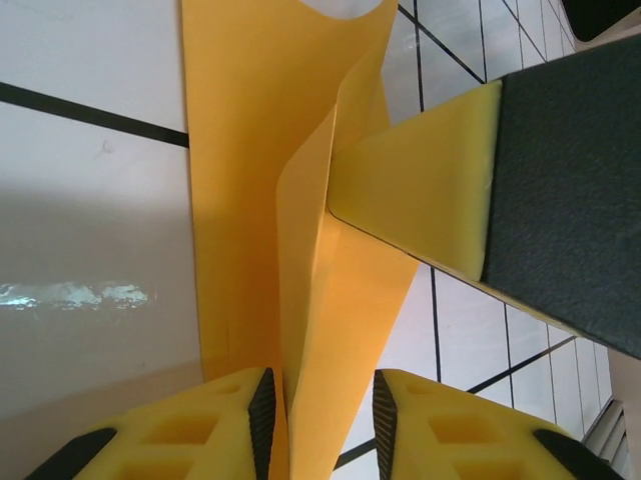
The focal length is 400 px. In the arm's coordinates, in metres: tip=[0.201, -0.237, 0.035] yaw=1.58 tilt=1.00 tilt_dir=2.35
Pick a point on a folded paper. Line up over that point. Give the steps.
Folded paper: at (260, 150)
Going straight down, the gripper lands at: (248, 373)
Gap right in the image ≈ 0.002 m
Gap up in the image ≈ 0.068 m
Image right, in the arm's axes = (cos(yaw), sin(yaw)) = (cos(1.58), sin(1.58)) = (-0.009, 1.000)
Image up, in the arm's axes = (-sin(yaw), cos(yaw)) = (-1.000, -0.009)
Move = gap right × image right + gap up × image up = 0.002 × (-0.009, 1.000) + 0.068 × (-1.000, -0.009) = (-0.068, 0.001) m
New position = tip + move = (0.201, -0.237) + (-0.068, 0.001) = (0.133, -0.236) m
Distance to move = √((-0.068)² + 0.001²) = 0.068 m
Lined up before moving (within 0.02 m)? 0.068 ≥ 0.02, so no
